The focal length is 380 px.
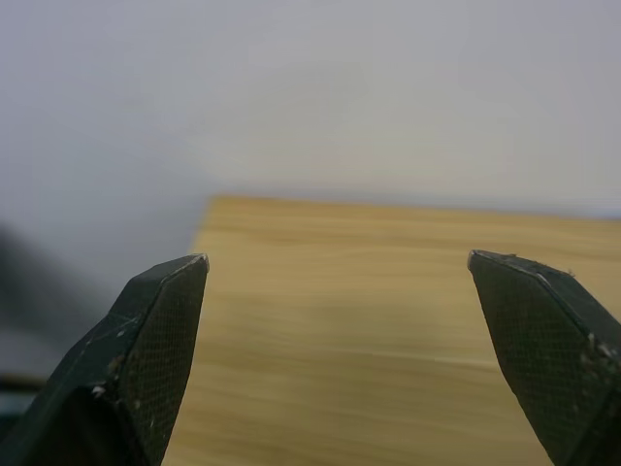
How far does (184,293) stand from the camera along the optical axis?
0.084 m

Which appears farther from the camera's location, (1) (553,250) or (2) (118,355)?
(1) (553,250)

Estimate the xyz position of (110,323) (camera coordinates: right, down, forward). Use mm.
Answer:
(-35, 16, 65)

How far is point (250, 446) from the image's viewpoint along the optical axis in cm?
16.3

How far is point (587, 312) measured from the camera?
6.6 cm

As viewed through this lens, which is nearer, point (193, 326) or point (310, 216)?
point (193, 326)

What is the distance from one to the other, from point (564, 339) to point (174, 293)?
7.3 centimetres

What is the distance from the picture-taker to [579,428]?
6.2cm

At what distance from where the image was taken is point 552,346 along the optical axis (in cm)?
6.8

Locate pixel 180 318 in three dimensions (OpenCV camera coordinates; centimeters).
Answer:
(-2.7, 1.8, 8.1)

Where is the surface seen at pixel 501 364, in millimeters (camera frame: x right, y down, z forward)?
(44, 30, 87)

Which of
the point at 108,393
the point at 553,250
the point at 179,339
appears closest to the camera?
the point at 108,393

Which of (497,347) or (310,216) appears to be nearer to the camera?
(497,347)

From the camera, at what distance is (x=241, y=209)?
0.270m

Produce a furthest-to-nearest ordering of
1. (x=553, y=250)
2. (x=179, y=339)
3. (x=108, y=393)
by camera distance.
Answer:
(x=553, y=250) → (x=179, y=339) → (x=108, y=393)

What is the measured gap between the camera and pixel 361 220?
252mm

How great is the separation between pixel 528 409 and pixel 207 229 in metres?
0.221

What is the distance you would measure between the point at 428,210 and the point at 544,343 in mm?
190

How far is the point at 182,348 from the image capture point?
81mm

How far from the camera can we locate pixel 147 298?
7.0 centimetres

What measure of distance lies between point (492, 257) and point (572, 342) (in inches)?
1.27

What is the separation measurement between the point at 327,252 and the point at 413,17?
0.433 feet
